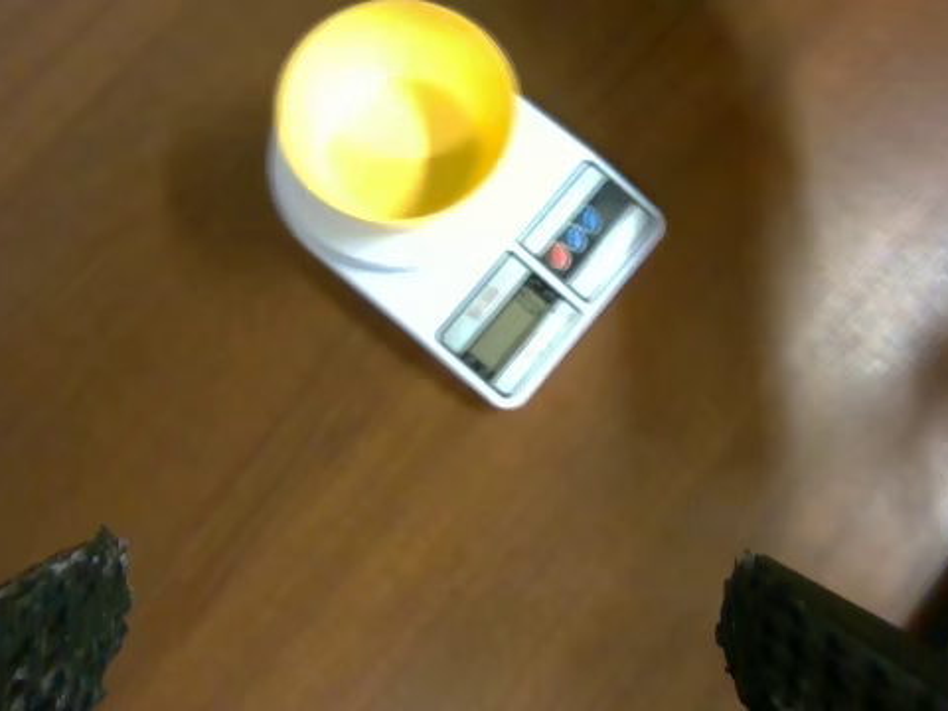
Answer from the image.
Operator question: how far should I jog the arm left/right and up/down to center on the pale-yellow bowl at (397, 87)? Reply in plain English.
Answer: 0.02 metres left and 0.05 metres up, roughly.
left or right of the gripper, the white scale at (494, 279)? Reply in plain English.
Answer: Confirmed: right.
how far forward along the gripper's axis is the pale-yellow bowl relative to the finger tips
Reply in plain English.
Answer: That'd be 0.32 metres.
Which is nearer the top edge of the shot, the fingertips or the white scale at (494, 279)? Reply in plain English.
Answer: The white scale at (494, 279) is closer to the top edge than the fingertips.
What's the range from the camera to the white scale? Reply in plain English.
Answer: Approximately 0.37 metres.
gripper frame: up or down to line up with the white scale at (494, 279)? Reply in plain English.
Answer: The gripper should go down.
